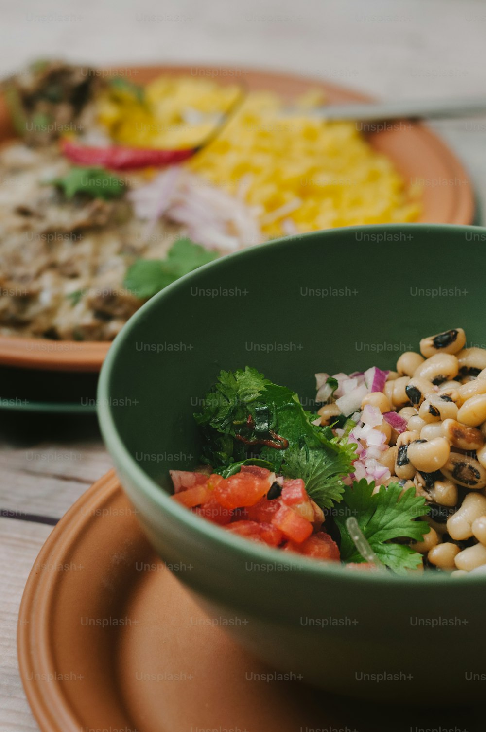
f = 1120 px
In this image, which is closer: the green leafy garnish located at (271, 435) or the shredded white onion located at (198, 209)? Looks like the green leafy garnish.
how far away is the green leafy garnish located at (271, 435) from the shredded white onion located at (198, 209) 23.5cm
